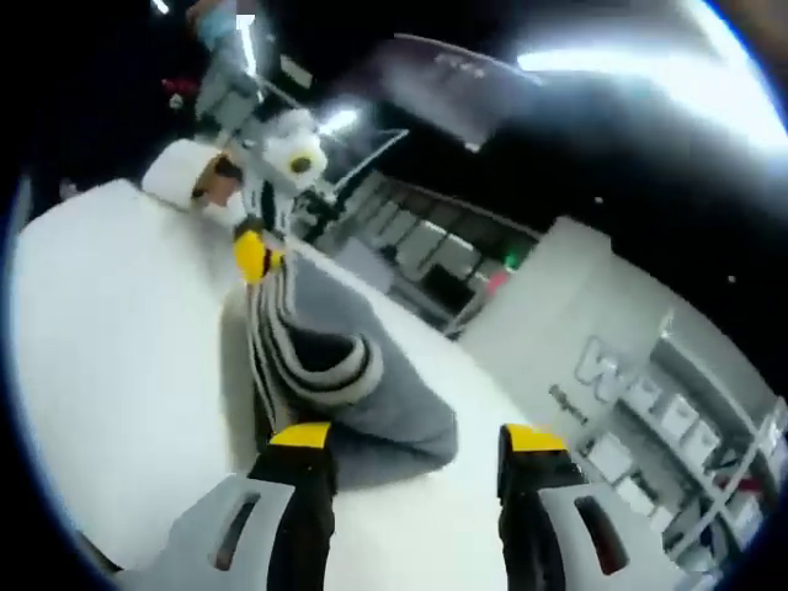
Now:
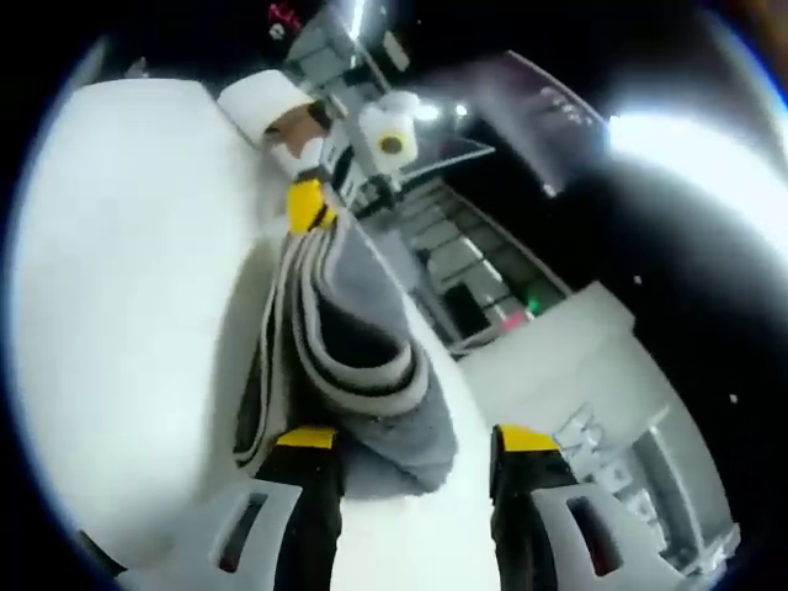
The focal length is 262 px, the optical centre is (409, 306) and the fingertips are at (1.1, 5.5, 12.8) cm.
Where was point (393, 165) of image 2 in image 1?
[310, 181]
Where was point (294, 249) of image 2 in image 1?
[257, 297]
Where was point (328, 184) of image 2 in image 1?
[263, 230]
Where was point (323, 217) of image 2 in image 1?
[270, 261]
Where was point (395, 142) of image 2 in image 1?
[304, 161]
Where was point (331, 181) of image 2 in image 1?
[264, 224]
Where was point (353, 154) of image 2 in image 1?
[273, 188]
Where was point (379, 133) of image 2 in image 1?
[287, 159]
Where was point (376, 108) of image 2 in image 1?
[275, 139]
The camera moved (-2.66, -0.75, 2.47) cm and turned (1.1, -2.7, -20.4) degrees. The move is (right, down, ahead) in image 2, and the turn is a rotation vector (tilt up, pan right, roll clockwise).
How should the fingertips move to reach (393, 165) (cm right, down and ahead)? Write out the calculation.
Same point in image 1: (310, 181)
Lens distortion: too large to triangulate
Estimated depth ≈ 25.0 cm
Right of the camera ≈ -1.8 cm
Down from the camera ≈ -15.0 cm
Offset = (right, down, depth) - fingertips = (-1.8, -15.0, 25.0) - (1.1, 5.5, 12.8) = (-2.9, -20.5, 12.2) cm
Between the fingers? no
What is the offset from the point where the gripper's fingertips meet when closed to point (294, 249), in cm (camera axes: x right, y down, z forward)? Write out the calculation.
Same point in image 1: (257, 297)
Lens distortion: too large to triangulate
Estimated depth ≈ 15.4 cm
Right of the camera ≈ -7.4 cm
Down from the camera ≈ -3.7 cm
Offset = (right, down, depth) - fingertips = (-7.4, -3.7, 15.4) - (1.1, 5.5, 12.8) = (-8.5, -9.2, 2.6) cm
Between the fingers? no
